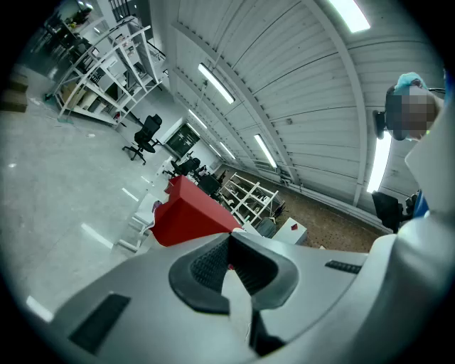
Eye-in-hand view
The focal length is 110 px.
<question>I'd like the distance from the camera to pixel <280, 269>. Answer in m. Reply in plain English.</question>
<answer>It's about 0.049 m away.</answer>
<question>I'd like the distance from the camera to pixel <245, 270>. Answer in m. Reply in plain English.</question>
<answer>It's about 0.083 m away.</answer>
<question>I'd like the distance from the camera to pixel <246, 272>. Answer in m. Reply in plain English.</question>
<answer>It's about 0.082 m away.</answer>
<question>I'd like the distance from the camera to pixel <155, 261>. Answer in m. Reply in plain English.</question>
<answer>It's about 0.053 m away.</answer>
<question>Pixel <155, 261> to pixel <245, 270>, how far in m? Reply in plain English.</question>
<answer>Around 0.077 m, point to point.</answer>
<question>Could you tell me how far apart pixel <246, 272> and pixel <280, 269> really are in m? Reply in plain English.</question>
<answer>Close to 0.048 m.</answer>
